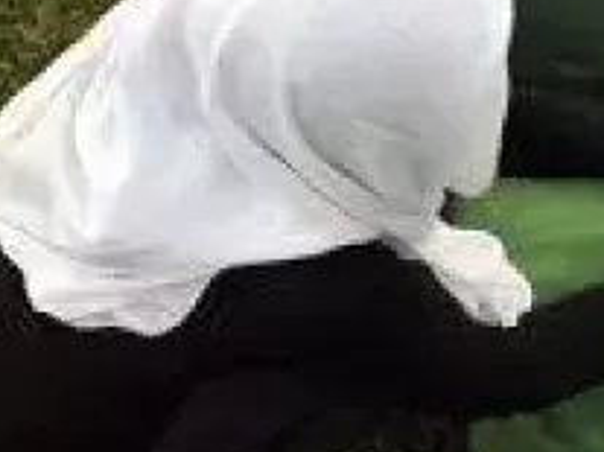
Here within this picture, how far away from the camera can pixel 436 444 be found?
2.16 m

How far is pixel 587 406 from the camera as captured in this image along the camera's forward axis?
6.16ft

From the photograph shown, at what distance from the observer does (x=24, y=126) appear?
1.53m

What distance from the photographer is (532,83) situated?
206 cm

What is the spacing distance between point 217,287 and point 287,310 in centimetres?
5

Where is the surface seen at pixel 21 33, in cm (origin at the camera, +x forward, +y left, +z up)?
(256, 34, 23)

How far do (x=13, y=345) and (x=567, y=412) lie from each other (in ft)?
1.82

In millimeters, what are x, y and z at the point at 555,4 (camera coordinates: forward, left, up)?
(2080, -255, 223)

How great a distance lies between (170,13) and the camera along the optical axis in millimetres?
1338

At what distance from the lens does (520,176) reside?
6.21 ft

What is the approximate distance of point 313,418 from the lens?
1658mm

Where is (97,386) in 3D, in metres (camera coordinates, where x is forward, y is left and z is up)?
(1.57, 0.15, -0.12)

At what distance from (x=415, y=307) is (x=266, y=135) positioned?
0.22 metres

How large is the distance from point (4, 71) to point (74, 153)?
3.63 ft

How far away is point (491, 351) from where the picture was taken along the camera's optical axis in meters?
1.52

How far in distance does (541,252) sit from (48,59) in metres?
0.89

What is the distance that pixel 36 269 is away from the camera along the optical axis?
1.49m
